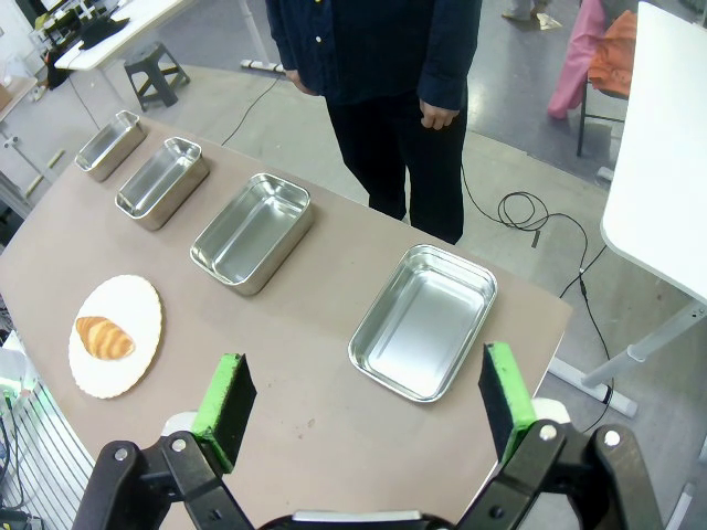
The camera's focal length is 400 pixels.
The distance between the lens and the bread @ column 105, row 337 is fifty-six centimetres.
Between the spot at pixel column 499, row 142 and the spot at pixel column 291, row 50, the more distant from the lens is the spot at pixel column 499, row 142.
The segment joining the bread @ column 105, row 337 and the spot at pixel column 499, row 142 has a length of one hundred eighty-four centimetres.
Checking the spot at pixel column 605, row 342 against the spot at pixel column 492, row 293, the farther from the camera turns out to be the spot at pixel column 605, row 342.
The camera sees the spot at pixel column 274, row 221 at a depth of sixty-four centimetres.
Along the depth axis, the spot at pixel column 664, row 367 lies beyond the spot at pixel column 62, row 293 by forty-seven centimetres.
